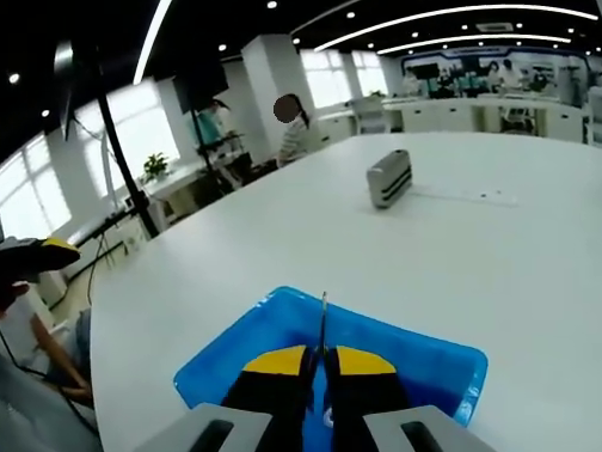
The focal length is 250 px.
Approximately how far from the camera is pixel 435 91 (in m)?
4.14

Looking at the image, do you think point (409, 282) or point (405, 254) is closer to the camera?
point (409, 282)

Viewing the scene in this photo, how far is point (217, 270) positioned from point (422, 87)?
564.7 cm

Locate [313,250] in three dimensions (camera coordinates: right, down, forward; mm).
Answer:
(17, 34, 343)

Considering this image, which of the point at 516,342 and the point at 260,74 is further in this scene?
the point at 260,74

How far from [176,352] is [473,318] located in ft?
0.98

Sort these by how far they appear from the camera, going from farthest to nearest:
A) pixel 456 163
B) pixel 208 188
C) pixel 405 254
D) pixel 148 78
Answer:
1. pixel 148 78
2. pixel 208 188
3. pixel 456 163
4. pixel 405 254

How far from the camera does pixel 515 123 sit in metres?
2.68

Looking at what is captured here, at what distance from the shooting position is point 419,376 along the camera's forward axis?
12.6 centimetres

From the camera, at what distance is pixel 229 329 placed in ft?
0.58

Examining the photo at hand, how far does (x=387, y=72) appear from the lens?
5.40m

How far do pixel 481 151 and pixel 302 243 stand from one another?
53.9 cm

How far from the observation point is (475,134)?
68.4 centimetres

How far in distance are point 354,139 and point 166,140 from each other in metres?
3.94

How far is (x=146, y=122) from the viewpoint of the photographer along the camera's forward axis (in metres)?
3.50

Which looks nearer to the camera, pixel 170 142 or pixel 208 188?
pixel 208 188

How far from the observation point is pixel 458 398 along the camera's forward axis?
108mm

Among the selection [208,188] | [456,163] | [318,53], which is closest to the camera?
[456,163]

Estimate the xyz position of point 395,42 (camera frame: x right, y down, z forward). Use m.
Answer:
(2.290, -4.614, 4.767)

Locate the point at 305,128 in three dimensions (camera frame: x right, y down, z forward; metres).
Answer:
(0.028, -0.826, 2.035)

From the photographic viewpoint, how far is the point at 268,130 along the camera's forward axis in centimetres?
425.7

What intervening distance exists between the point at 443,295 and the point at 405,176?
263mm

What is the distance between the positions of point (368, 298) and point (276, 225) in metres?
0.26
